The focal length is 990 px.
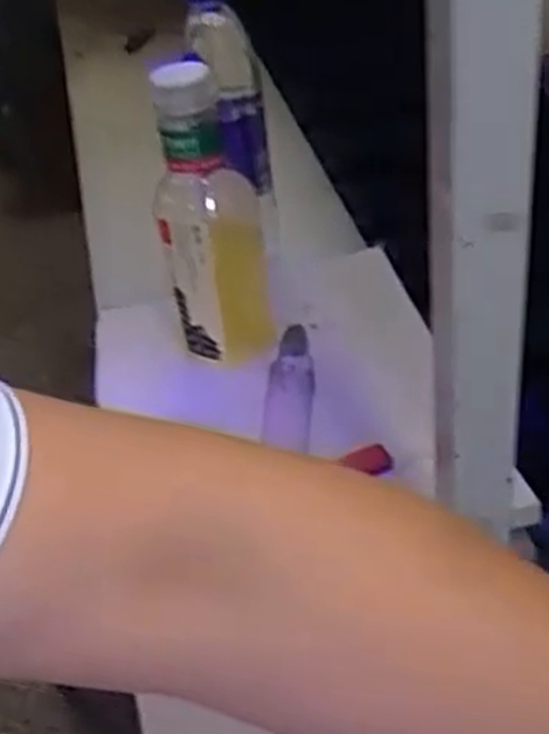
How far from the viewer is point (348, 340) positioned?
756 mm

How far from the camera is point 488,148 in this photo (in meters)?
0.63

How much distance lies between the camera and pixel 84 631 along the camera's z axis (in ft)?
1.02

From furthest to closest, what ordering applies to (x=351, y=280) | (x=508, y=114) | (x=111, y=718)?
(x=111, y=718) → (x=351, y=280) → (x=508, y=114)

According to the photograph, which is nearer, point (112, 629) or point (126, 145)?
point (112, 629)

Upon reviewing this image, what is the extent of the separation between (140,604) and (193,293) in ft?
1.33

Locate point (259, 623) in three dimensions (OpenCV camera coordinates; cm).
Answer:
(-0.5, 8.3, 31.6)

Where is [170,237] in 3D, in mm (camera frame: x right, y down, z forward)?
(-69, -85, 682)

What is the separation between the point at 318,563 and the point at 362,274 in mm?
504

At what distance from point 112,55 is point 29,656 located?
1.17 metres

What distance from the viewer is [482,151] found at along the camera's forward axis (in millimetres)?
637

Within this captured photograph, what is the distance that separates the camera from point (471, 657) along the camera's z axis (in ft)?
1.05

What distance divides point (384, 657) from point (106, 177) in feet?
3.50

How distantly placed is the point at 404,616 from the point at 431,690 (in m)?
0.03

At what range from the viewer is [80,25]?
60.05 inches

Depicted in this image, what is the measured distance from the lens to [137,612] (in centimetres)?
31.2

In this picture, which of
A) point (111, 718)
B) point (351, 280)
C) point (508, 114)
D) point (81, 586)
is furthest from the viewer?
point (111, 718)

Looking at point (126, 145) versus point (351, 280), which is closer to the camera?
point (351, 280)

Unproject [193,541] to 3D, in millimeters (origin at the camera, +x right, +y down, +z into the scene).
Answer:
(-26, 56, 316)

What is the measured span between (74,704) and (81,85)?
811 mm

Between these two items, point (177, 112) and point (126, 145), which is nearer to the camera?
point (177, 112)

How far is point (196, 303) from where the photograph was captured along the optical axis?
0.70 meters

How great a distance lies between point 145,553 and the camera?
1.025ft
